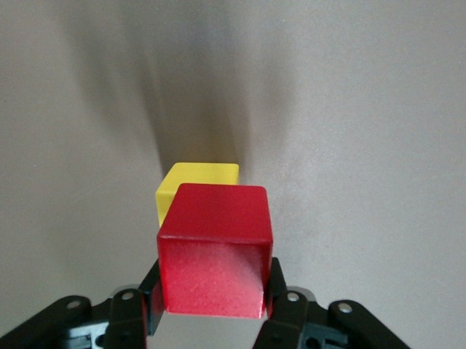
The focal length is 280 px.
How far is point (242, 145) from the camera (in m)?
0.21
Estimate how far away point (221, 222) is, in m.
0.13
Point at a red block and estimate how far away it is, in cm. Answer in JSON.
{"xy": [215, 251], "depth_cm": 12.0}
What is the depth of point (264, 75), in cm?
18.6
